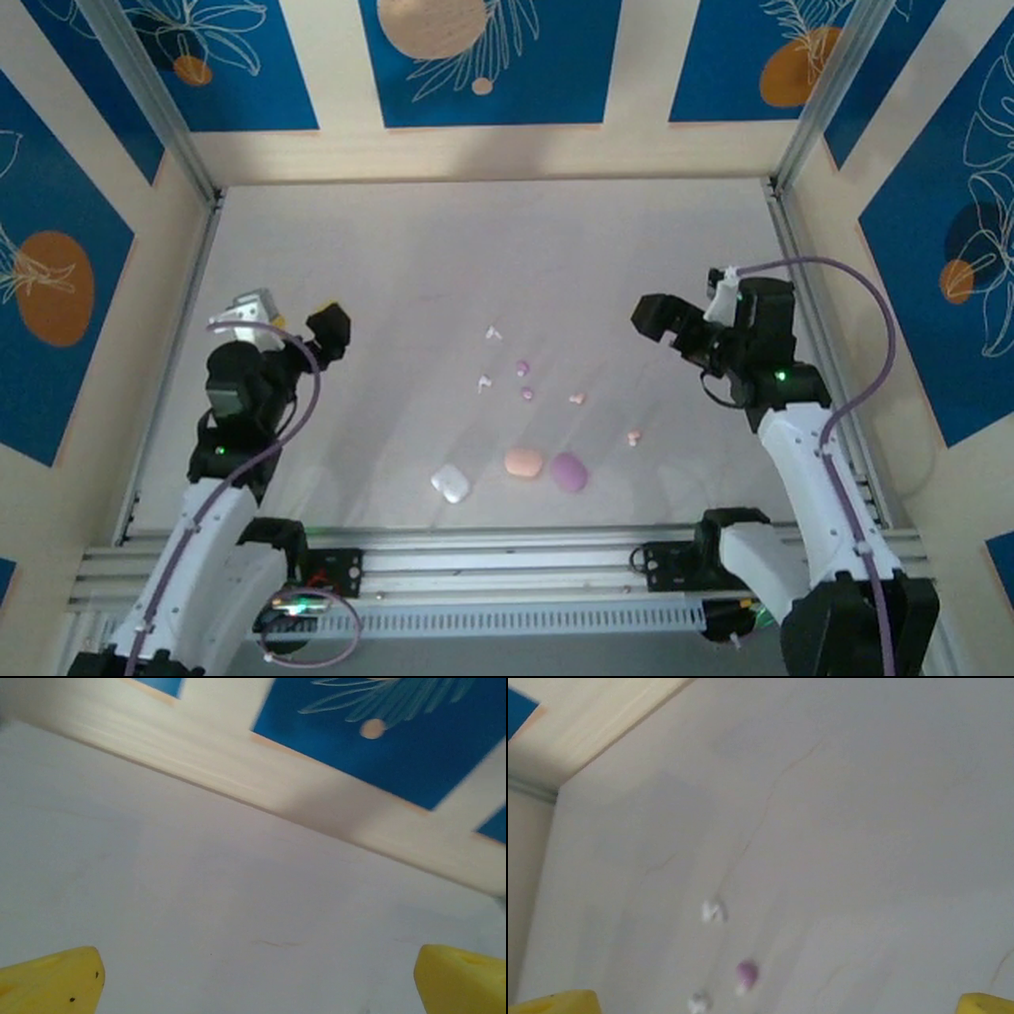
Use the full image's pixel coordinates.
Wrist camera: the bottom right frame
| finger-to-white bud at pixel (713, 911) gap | 31.2 cm |
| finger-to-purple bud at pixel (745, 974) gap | 27.1 cm |
